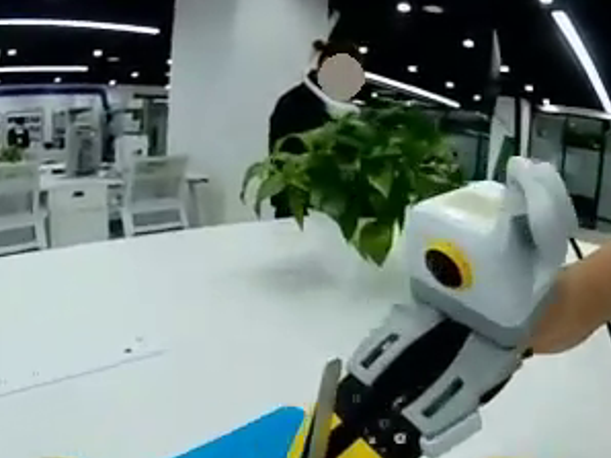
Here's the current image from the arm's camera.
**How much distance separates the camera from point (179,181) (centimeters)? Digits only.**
297.6

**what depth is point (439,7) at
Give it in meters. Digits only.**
3.919

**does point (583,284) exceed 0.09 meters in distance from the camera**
yes

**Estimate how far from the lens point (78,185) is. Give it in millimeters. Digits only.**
2424

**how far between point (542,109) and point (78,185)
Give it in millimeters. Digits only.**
5638

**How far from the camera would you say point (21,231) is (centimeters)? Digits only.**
206.9

